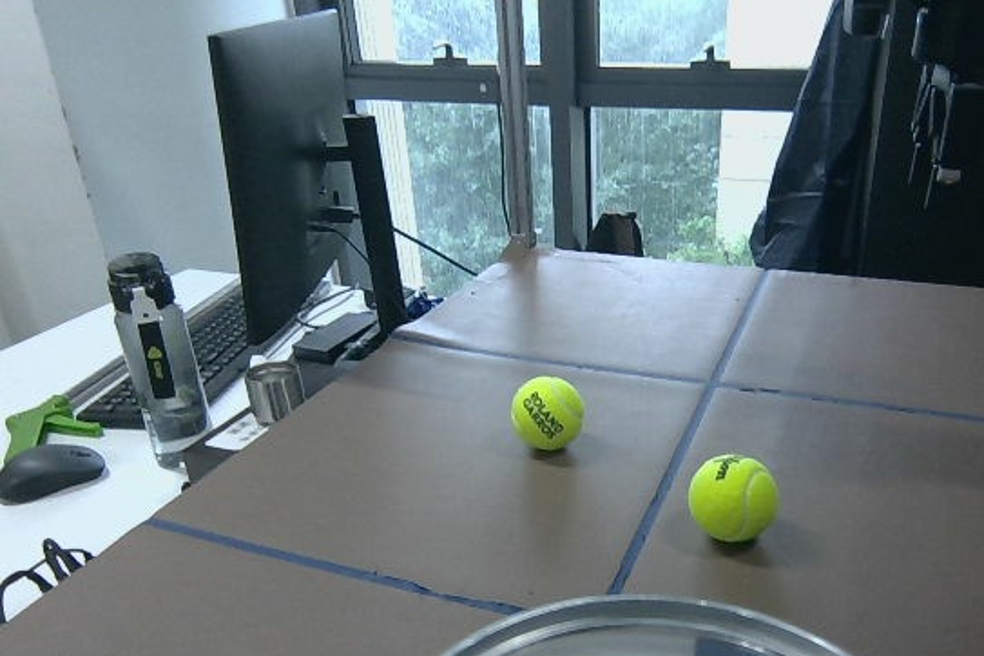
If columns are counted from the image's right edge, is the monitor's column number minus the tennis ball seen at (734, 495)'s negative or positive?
Positive
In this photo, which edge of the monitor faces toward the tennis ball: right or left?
Right
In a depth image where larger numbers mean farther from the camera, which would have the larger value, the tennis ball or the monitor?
The monitor
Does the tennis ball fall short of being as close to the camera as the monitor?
No
